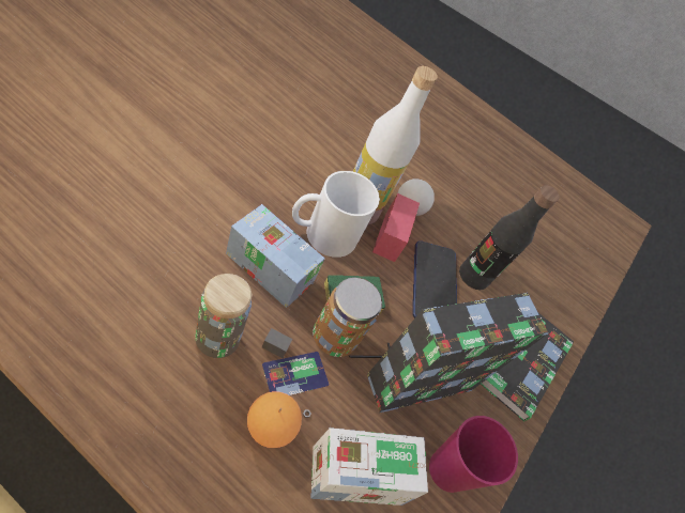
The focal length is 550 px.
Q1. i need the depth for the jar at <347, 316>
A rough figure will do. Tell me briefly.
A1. Approximately 72 centimeters.

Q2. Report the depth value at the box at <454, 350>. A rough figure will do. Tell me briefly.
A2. 63 centimeters.

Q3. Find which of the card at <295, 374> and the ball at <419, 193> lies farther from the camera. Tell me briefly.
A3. Farther: the ball

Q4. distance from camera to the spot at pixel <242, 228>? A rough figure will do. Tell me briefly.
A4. Looks like 80 centimeters.

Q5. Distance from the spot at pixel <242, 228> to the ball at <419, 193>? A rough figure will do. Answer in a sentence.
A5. I get 33 centimeters.

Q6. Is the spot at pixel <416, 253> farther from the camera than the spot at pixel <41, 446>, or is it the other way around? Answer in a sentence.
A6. The spot at pixel <41, 446> lies farther out.

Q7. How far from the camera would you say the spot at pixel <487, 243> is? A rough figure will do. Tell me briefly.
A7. Close to 89 centimeters.

